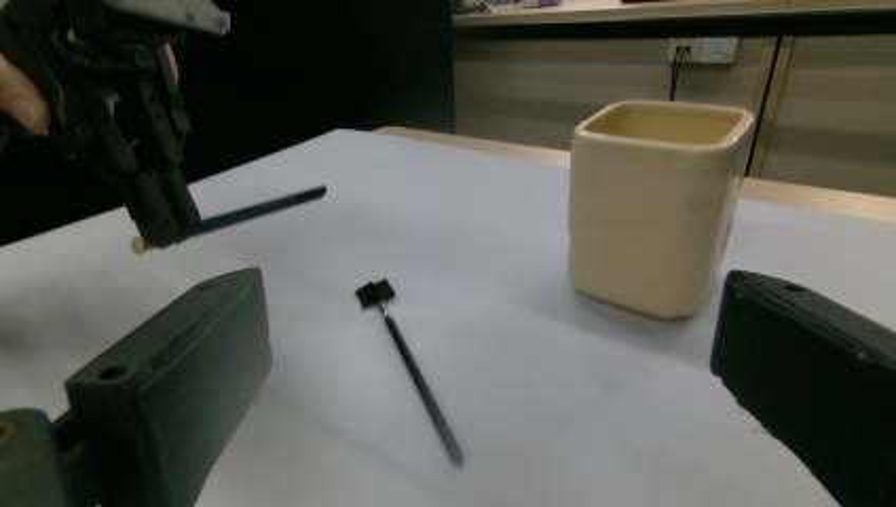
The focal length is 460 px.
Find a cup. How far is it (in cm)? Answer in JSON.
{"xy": [658, 205], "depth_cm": 23.7}
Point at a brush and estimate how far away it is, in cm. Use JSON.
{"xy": [417, 381], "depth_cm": 25.1}
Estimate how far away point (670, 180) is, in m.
0.228
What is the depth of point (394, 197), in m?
0.479
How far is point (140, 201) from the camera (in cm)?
24.2
